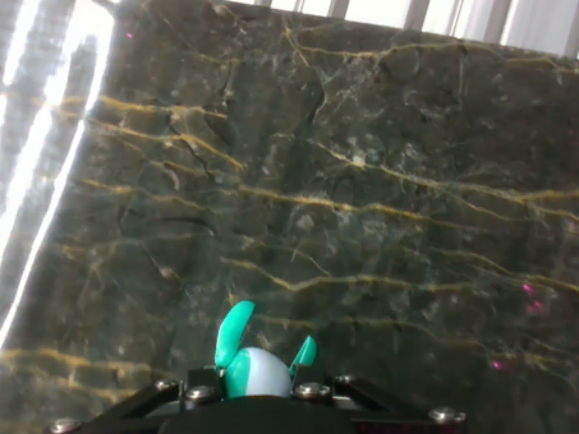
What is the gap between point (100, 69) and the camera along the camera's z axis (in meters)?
0.315

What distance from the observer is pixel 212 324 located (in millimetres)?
314

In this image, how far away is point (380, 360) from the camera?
30.6cm

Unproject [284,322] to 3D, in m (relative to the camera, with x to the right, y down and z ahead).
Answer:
(-0.003, 0.057, 0.310)

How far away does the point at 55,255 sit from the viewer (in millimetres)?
321

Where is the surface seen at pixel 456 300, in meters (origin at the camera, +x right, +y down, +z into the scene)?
(0.086, 0.043, 0.301)

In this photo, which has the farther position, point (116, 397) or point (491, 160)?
point (116, 397)

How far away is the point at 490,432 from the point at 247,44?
0.238 m

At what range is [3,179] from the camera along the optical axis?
12.71 inches

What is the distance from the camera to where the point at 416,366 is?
0.998ft

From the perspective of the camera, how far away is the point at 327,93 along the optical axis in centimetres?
30.4

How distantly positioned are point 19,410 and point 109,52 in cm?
20.9

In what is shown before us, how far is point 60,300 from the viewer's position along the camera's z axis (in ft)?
1.056

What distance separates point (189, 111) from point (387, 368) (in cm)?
17.3

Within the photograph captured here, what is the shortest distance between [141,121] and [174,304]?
0.335 feet

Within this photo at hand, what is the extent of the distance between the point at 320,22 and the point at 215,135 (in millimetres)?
81

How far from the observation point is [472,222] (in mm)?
299

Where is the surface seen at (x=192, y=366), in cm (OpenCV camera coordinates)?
(-5.3, 8.3, 31.6)

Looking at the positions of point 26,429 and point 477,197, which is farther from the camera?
point 26,429

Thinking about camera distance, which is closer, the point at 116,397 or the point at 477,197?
the point at 477,197

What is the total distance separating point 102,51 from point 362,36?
141mm
